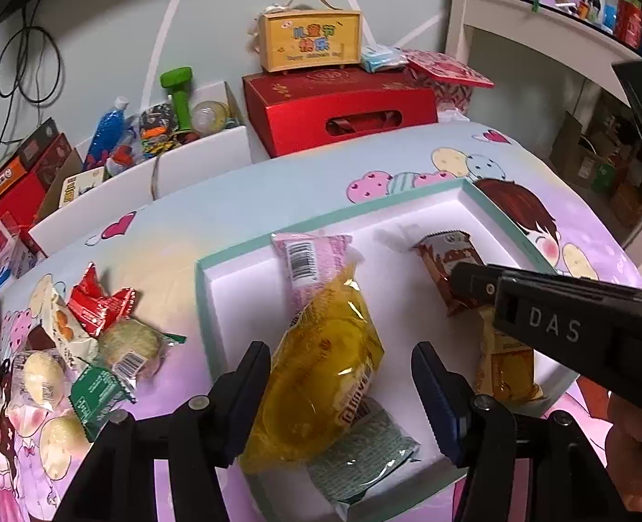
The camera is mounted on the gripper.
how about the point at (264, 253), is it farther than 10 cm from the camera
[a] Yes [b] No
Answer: a
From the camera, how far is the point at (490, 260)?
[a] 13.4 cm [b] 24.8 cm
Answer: b
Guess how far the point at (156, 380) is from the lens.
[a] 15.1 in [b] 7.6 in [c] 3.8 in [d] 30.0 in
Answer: b
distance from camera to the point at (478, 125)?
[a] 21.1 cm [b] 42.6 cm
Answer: b
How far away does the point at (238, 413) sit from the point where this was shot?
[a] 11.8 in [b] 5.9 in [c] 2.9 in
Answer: c
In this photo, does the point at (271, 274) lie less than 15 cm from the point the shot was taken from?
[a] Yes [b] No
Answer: b
